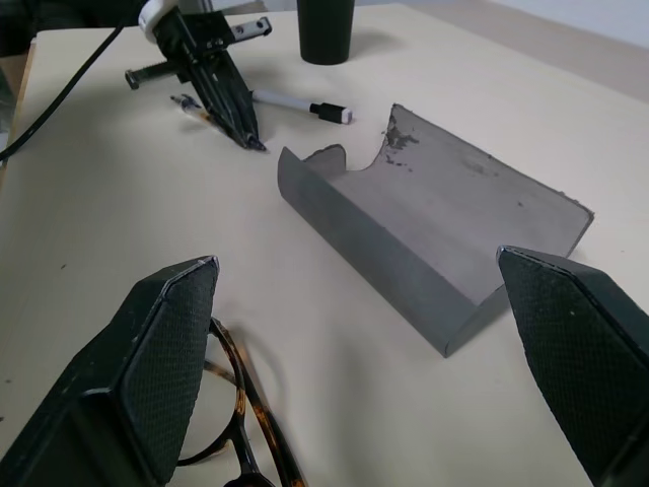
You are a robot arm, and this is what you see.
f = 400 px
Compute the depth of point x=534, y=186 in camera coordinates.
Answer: 23.0 centimeters
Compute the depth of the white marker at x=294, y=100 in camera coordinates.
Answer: 37.4 centimeters
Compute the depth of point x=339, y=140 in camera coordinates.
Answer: 33.8 centimeters
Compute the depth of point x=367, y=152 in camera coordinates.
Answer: 32.5 centimeters
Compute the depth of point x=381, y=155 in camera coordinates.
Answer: 30.7 centimeters
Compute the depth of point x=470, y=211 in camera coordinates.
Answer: 26.1 centimeters
